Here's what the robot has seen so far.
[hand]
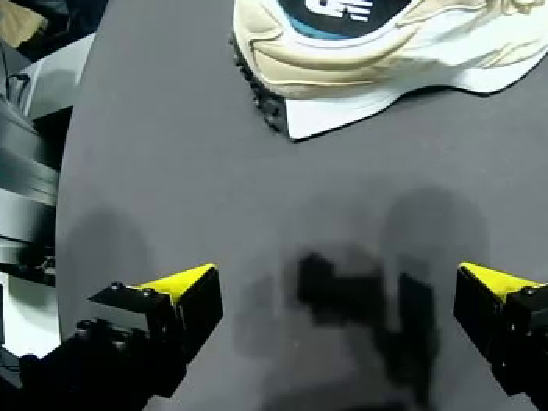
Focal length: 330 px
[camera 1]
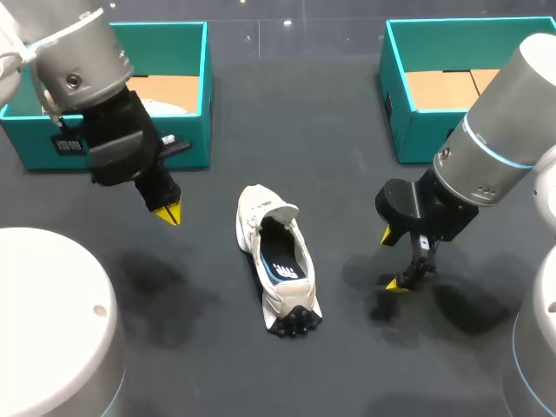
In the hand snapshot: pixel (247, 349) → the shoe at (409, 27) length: 230 millimeters
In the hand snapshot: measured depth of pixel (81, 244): 285 millimeters
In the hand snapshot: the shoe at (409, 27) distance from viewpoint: 141 millimeters
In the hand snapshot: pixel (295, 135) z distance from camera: 232 millimeters
